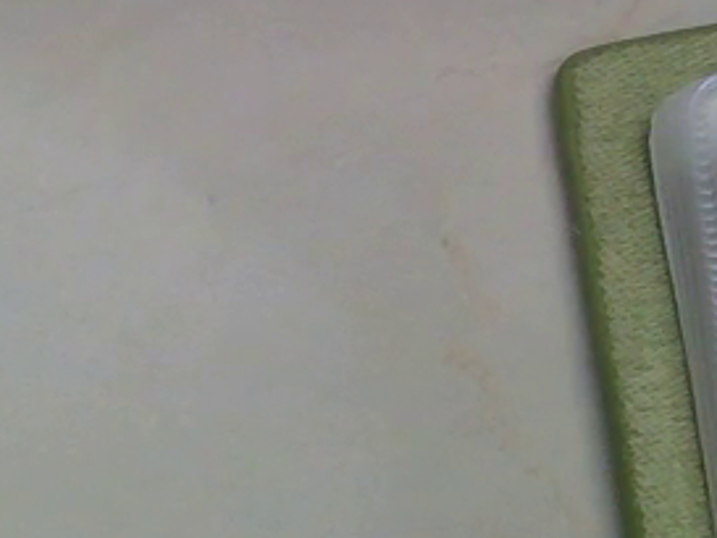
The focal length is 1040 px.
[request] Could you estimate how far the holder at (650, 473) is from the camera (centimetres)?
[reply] 10.4 cm
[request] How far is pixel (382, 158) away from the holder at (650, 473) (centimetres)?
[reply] 4.1 cm
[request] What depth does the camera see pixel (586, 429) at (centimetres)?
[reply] 10.4 cm
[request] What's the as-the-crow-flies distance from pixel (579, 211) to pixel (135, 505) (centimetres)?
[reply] 5.3 cm
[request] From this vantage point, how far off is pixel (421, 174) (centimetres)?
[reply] 10.3 cm
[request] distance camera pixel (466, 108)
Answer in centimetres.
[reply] 10.3 cm
